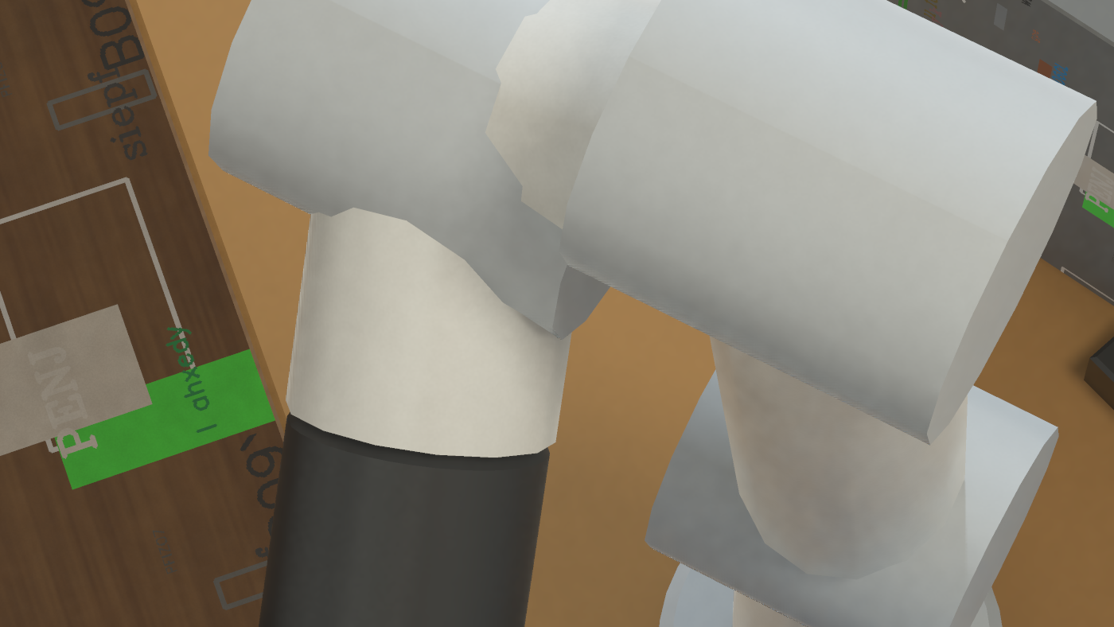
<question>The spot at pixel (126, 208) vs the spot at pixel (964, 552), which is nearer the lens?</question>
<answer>the spot at pixel (964, 552)</answer>
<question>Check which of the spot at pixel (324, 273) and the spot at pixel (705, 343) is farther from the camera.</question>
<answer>the spot at pixel (705, 343)</answer>
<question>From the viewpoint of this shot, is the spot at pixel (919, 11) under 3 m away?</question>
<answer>yep</answer>
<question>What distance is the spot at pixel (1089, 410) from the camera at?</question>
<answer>1.42 m</answer>
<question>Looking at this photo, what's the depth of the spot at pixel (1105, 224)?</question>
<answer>1.38 m</answer>
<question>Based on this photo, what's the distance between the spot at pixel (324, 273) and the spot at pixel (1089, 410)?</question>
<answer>0.47 m</answer>
